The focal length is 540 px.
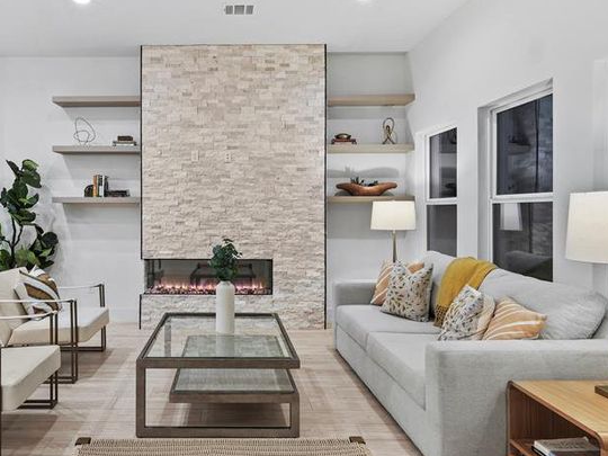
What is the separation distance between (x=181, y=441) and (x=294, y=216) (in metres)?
3.86

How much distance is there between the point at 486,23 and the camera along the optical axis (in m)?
4.26

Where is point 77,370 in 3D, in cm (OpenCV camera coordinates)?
(-164, 103, 373)

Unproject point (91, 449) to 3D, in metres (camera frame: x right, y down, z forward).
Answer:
(-0.73, 0.76, 1.78)

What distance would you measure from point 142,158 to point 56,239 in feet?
4.44

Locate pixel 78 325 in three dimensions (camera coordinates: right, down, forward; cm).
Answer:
(-163, 71, 373)

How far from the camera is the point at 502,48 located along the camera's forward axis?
159 inches

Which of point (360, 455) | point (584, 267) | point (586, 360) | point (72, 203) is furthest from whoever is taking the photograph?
point (72, 203)

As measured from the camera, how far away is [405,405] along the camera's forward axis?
9.58ft

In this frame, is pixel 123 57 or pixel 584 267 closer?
pixel 584 267

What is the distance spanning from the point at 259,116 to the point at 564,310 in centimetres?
354

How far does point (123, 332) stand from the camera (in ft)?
17.1

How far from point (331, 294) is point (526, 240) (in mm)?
2453

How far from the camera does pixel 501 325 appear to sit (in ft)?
9.50

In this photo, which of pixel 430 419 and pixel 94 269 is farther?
pixel 94 269

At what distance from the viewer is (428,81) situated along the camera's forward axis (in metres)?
5.50

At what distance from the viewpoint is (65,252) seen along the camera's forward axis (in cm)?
573

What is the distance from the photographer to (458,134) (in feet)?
15.9

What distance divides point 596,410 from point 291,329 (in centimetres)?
375

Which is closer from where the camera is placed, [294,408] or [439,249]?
[294,408]

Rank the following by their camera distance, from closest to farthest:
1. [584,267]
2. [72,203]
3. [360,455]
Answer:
[360,455] < [584,267] < [72,203]

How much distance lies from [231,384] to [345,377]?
1.20 meters

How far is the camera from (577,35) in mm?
3248
